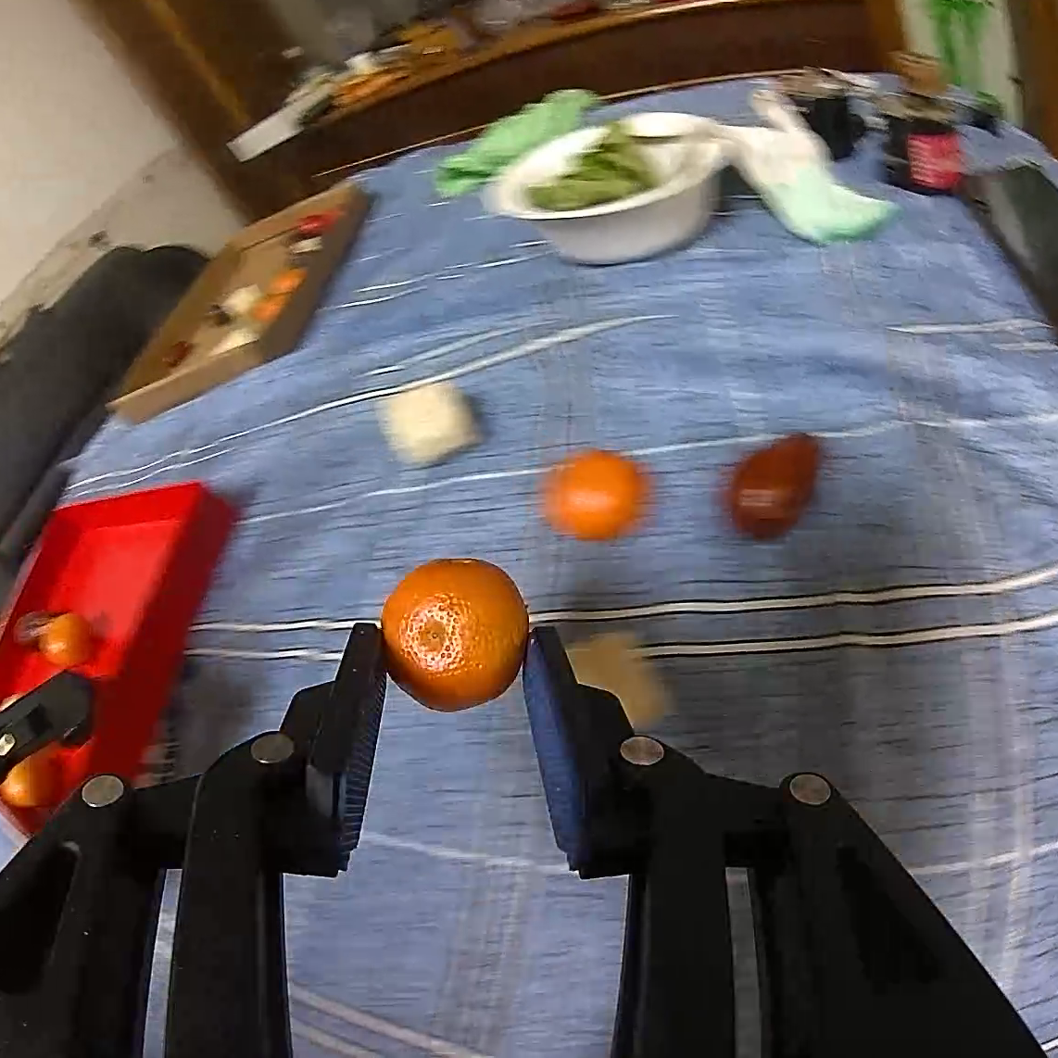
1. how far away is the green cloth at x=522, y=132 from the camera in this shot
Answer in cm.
approx. 46.0 cm
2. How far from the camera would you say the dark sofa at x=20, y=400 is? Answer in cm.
approx. 103.0 cm
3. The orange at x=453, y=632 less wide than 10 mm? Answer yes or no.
no
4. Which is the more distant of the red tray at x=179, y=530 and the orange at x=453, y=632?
the red tray
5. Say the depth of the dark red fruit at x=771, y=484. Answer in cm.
approx. 15.9 cm
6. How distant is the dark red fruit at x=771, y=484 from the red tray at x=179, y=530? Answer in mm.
approx. 283 mm
